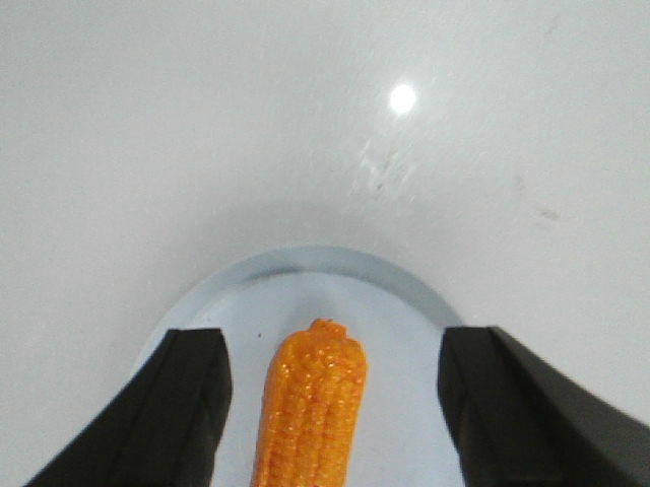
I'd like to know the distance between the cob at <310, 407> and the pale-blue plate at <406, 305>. 3.1 in
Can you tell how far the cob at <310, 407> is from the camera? 7.9 in
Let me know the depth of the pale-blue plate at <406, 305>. 10.0 in
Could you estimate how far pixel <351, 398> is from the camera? 8.0 in
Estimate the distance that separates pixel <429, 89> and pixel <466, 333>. 7.7 in
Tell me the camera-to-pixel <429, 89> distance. 10.8 in
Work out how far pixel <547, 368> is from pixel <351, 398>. 4.9 in
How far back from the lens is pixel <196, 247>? 10.3 in
